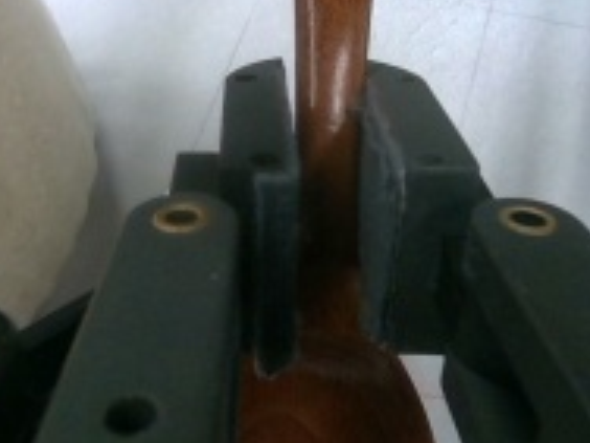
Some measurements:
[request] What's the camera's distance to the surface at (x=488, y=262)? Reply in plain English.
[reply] The range from the camera to the surface at (x=488, y=262) is 3.0 in.
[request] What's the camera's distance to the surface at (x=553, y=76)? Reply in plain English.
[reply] The range from the camera to the surface at (x=553, y=76) is 9.9 in.
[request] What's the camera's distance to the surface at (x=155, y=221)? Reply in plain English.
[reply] The range from the camera to the surface at (x=155, y=221) is 3.2 in.
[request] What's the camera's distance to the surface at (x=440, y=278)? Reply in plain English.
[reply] The range from the camera to the surface at (x=440, y=278) is 3.6 in.
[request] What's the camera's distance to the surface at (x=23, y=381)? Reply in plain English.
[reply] The range from the camera to the surface at (x=23, y=381) is 2.7 in.
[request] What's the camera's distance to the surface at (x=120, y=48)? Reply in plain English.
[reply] The range from the camera to the surface at (x=120, y=48) is 10.9 in.
